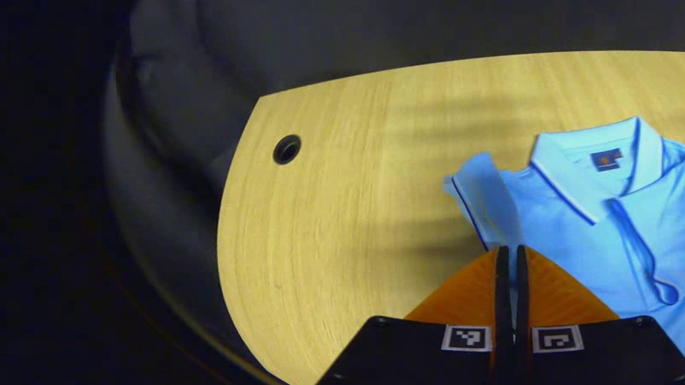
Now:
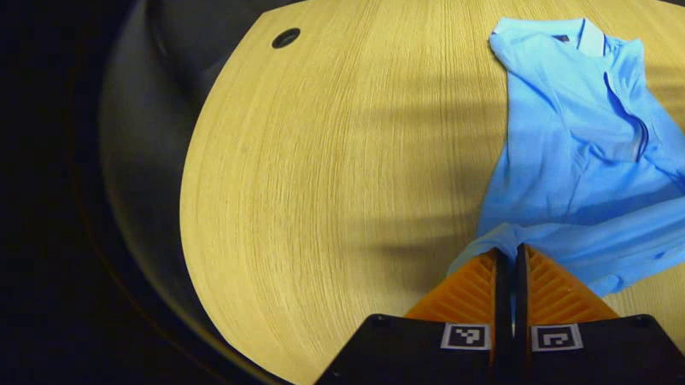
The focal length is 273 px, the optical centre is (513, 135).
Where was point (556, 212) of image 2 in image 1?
hidden
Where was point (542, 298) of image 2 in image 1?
on the gripper
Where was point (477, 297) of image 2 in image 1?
on the gripper
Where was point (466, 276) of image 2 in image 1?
on the gripper
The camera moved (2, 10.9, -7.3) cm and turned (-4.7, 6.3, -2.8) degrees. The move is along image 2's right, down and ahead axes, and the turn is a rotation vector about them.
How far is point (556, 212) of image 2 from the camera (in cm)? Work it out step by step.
In image 1: hidden, so can't triangulate
Estimated depth ≈ 23.2 cm
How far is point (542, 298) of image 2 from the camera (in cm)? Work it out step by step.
In image 1: it moves with the camera, so can't triangulate
Estimated depth ≈ 9.4 cm
